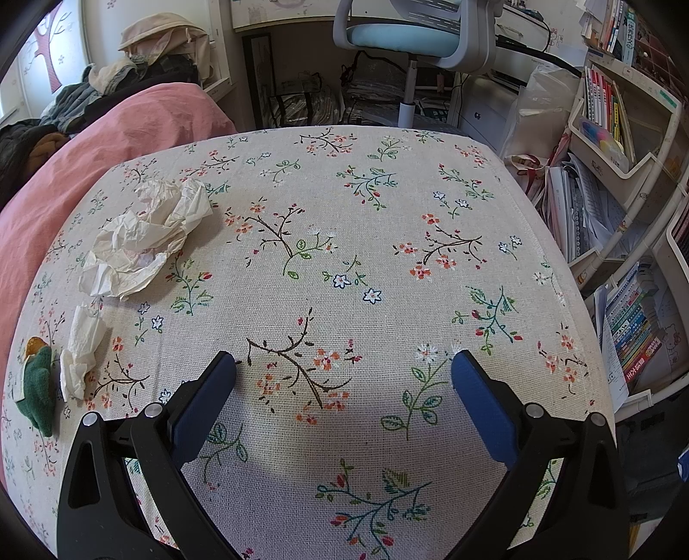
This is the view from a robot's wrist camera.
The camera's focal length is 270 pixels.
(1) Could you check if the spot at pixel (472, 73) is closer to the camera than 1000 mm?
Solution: yes
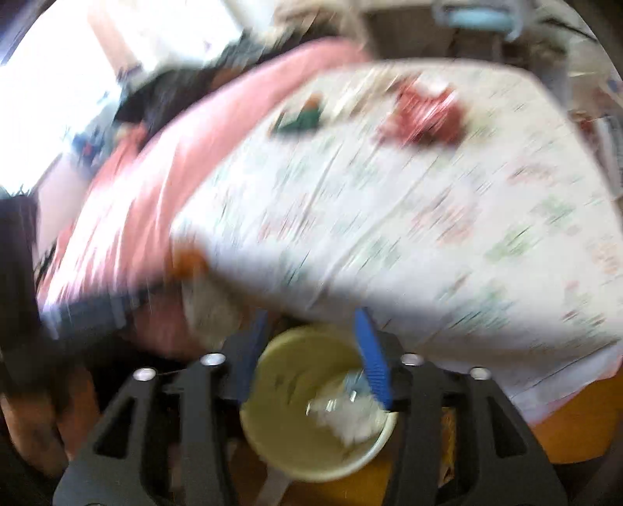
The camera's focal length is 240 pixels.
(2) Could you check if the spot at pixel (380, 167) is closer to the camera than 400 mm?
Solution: yes
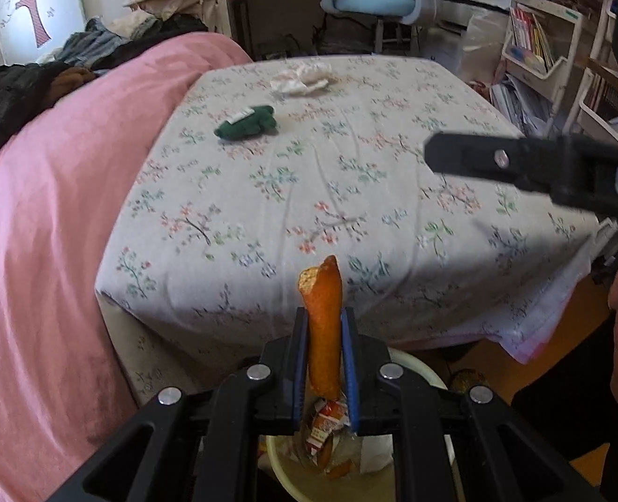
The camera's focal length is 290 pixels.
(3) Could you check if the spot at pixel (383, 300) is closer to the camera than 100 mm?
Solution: no
